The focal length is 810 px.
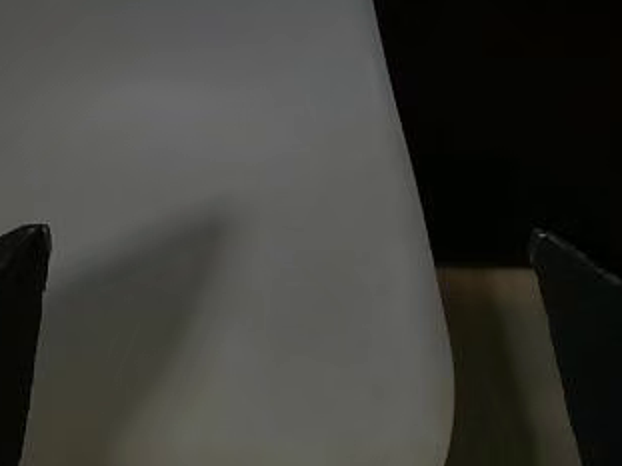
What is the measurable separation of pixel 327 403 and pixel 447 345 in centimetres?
7.9

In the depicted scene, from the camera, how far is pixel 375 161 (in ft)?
1.826

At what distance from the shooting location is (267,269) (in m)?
0.536

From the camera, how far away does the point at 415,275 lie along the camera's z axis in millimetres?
522

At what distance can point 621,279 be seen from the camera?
96mm

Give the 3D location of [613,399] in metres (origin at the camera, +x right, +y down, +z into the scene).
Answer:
(0.034, 0.019, 0.099)

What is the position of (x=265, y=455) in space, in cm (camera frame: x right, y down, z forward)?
(-2.7, 12.3, 46.8)

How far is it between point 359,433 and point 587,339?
38.2 cm

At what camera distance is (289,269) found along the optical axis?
535 millimetres

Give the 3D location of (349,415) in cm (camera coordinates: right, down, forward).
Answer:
(2.0, 10.2, 48.0)

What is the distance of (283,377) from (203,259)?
9.7cm

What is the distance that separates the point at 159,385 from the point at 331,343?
0.348ft

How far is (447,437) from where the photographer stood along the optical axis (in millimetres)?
468

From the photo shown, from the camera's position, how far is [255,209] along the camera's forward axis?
0.558 m

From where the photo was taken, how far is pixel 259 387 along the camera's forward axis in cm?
49.1

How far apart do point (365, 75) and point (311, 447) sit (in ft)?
0.828

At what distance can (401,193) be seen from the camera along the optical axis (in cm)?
54.7
